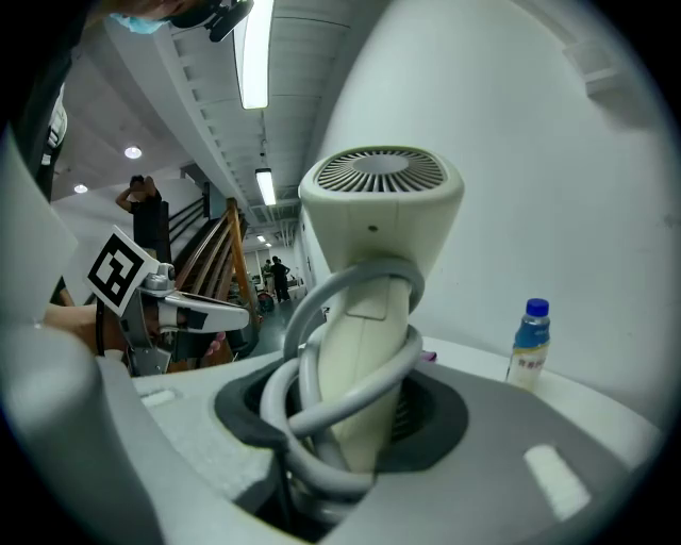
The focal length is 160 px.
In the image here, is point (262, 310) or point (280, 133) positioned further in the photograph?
point (262, 310)

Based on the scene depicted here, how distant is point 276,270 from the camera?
434.0 cm

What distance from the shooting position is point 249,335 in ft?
6.678

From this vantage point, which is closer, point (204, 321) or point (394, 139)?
point (204, 321)

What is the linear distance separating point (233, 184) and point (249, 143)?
883mm

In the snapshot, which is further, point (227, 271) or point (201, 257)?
point (227, 271)

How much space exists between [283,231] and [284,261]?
90.6 centimetres

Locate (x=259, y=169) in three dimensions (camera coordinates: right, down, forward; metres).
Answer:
(-1.082, -1.333, 1.770)

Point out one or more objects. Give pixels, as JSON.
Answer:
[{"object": "grey cord", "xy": [294, 332]}, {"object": "barrel", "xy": [382, 207]}]

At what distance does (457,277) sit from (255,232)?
4887 millimetres

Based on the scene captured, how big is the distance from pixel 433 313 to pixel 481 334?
0.631 feet

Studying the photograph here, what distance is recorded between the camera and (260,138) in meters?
1.524

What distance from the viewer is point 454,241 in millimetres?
416

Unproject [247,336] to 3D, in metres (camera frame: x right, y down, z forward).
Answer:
(-1.315, 0.925, 1.966)

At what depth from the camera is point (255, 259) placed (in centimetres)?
444.4

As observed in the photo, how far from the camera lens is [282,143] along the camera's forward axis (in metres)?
1.717

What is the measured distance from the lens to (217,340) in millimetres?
173

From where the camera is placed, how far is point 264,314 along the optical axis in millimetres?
3647
